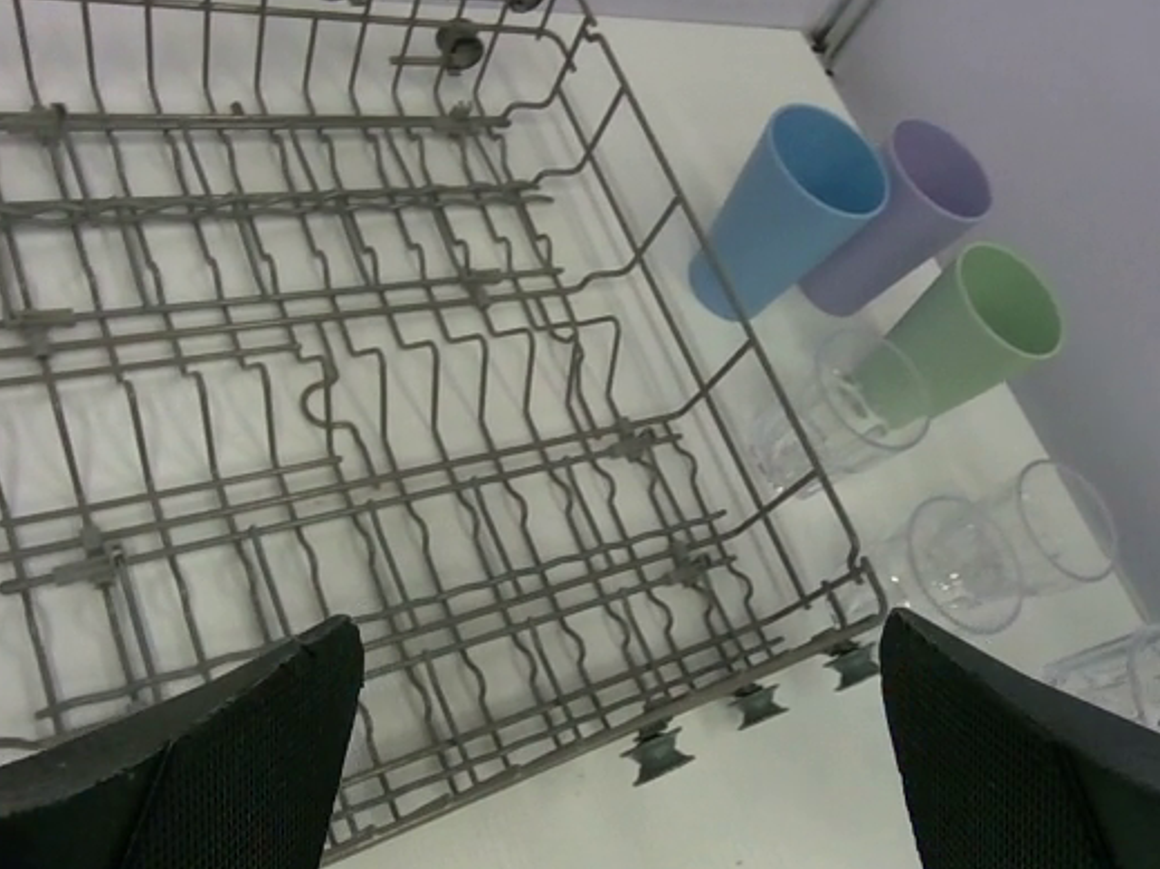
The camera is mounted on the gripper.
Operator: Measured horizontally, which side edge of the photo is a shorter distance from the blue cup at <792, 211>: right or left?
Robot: right
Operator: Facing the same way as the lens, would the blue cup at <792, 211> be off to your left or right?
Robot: right
